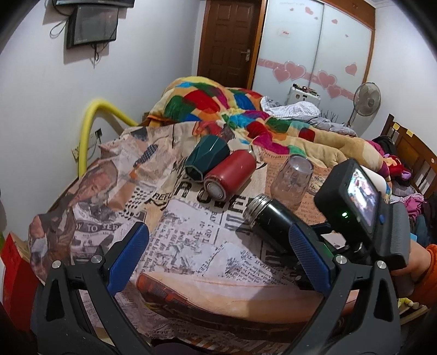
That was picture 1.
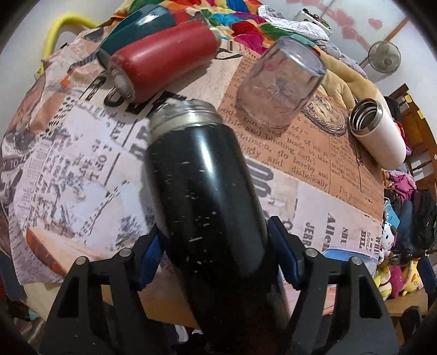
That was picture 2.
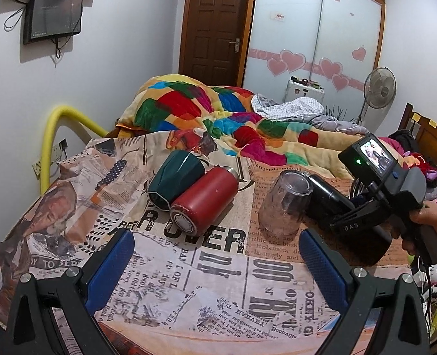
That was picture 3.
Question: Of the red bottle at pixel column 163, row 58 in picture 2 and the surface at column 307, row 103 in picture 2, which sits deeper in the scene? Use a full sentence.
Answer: Of the pair the red bottle at pixel column 163, row 58 in picture 2 and the surface at column 307, row 103 in picture 2, the one farther out is the surface at column 307, row 103 in picture 2.

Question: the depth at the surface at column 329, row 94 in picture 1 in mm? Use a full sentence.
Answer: The distance from the camera to the surface at column 329, row 94 in picture 1 comes out to 1623 mm.

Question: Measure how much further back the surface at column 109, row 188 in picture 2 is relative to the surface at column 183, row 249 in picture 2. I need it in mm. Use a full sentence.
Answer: Subtracting the depth of the surface at column 183, row 249 in picture 2 from that of the surface at column 109, row 188 in picture 2 gives 39 mm.

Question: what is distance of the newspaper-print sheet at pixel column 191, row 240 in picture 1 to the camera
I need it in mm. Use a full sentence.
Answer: The photo places the newspaper-print sheet at pixel column 191, row 240 in picture 1 at a depth of 243 mm.

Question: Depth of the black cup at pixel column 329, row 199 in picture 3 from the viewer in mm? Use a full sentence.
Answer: The estimated depth of the black cup at pixel column 329, row 199 in picture 3 from the camera is 280 mm.

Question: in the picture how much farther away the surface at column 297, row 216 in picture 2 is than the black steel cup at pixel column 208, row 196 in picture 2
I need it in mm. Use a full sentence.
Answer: Relative to the black steel cup at pixel column 208, row 196 in picture 2, the surface at column 297, row 216 in picture 2 is further back by 71 mm.

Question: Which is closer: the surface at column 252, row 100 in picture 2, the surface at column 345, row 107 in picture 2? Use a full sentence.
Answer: Comparing the surface at column 252, row 100 in picture 2 and the surface at column 345, row 107 in picture 2, the smaller distance from the camera belongs to the surface at column 252, row 100 in picture 2.

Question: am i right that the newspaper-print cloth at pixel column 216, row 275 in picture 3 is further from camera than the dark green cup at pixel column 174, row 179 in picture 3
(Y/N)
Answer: N.

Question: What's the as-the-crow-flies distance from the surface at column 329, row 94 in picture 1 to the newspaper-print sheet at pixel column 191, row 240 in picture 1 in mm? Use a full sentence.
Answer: The direct distance between the surface at column 329, row 94 in picture 1 and the newspaper-print sheet at pixel column 191, row 240 in picture 1 works out to 2311 mm.

